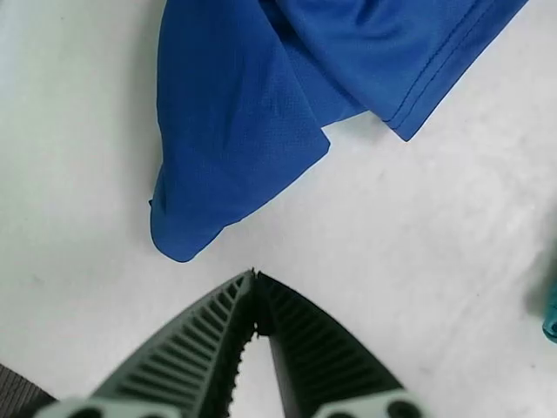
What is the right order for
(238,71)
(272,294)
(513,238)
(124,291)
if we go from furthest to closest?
(124,291) → (513,238) → (238,71) → (272,294)

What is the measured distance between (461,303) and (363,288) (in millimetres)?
56

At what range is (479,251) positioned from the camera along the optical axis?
22.3 cm

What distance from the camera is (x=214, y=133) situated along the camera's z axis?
0.19 meters

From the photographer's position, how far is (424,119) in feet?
0.67

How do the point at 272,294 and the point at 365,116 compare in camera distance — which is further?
the point at 365,116

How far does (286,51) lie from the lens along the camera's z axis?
0.587ft

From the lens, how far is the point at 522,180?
0.707 feet

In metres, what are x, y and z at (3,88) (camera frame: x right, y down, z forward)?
(-0.179, -0.078, 0.253)

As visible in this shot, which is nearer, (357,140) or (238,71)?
(238,71)

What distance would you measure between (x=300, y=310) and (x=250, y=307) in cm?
1.8

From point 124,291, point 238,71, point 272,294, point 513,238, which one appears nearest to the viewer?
point 272,294

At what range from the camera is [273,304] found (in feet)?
0.36

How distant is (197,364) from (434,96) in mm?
175

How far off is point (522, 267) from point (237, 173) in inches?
6.58

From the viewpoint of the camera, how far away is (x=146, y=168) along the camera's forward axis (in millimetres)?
246

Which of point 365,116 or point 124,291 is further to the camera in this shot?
point 124,291

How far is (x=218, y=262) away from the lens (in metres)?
0.25

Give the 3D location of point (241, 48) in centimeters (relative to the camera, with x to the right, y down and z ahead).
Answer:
(-1.8, -7.3, 17.9)

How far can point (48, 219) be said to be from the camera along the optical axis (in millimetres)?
260

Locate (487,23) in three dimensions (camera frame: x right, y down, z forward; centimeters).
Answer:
(9.8, -8.8, 18.6)

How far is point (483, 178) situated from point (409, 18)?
95 millimetres

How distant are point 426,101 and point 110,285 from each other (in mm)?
221
